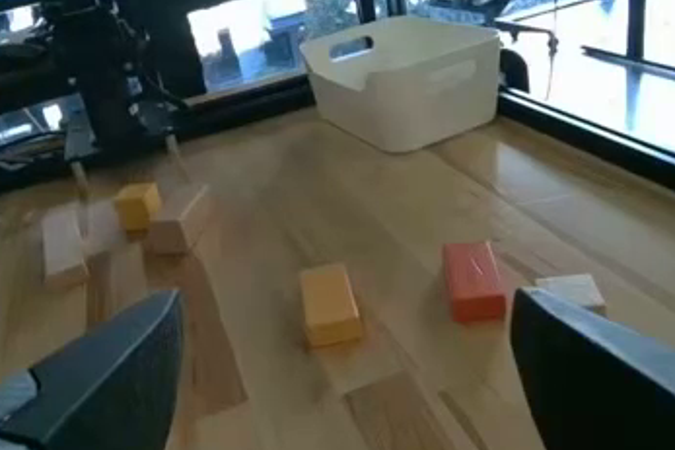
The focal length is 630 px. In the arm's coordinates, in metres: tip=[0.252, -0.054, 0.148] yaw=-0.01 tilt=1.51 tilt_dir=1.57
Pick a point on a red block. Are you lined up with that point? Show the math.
Red block: at (473, 285)
Spot straight below the gripper: below the image
Gap right in the image ≈ 0.066 m
Gap up in the image ≈ 0.217 m
Image right, in the arm's axes = (cos(yaw), sin(yaw)) = (cos(-0.01), sin(-0.01)) = (1.000, -0.010)
Image up, in the arm's axes = (-sin(yaw), cos(yaw)) = (0.010, 1.000)
Move = gap right × image right + gap up × image up = 0.066 × (1.000, -0.010) + 0.217 × (0.010, 1.000) = (0.068, 0.216) m
Goal = tip + move = (0.252, -0.054) + (0.068, 0.216) = (0.320, 0.162) m
Length of the move = √(0.068² + 0.216²) = 0.226 m
Lined up (within 0.02 m)? 0.226 ≥ 0.02, so no
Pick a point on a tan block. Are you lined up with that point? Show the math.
Tan block: at (179, 223)
Spot straight below the gripper: below the image
Gap right in the image ≈ -0.123 m
Gap up in the image ≈ 0.344 m
Image right, in the arm's axes = (cos(yaw), sin(yaw)) = (cos(-0.01), sin(-0.01)) = (1.000, -0.010)
Image up, in the arm's axes = (-sin(yaw), cos(yaw)) = (0.010, 1.000)
Move = gap right × image right + gap up × image up = -0.123 × (1.000, -0.010) + 0.344 × (0.010, 1.000) = (-0.120, 0.345) m
Goal = tip + move = (0.252, -0.054) + (-0.120, 0.345) = (0.132, 0.291) m
Length of the move = √((-0.120)² + 0.345²) = 0.365 m
Lined up (within 0.02 m)? 0.365 ≥ 0.02, so no
